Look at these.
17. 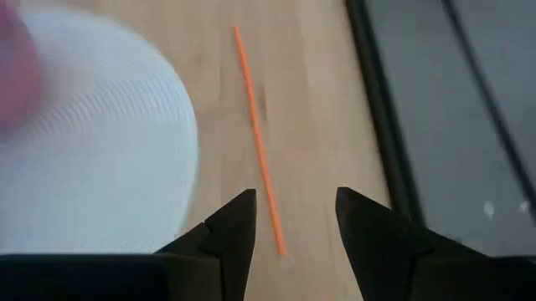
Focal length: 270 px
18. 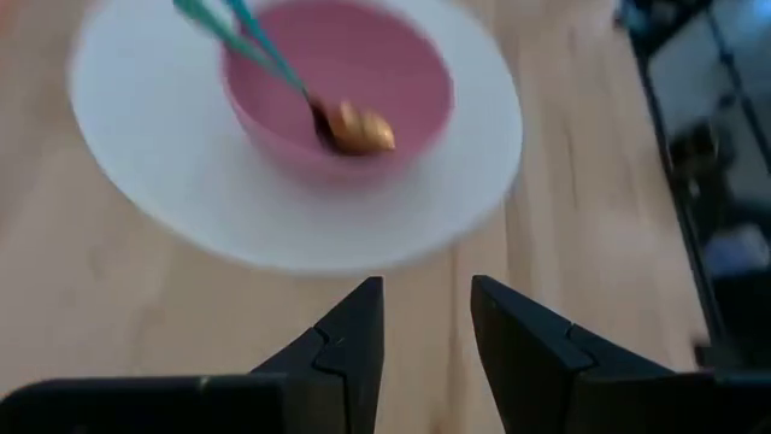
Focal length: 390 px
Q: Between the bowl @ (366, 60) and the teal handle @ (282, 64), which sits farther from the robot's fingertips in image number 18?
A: bowl
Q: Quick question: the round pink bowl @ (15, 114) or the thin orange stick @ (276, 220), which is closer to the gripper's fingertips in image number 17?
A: thin orange stick
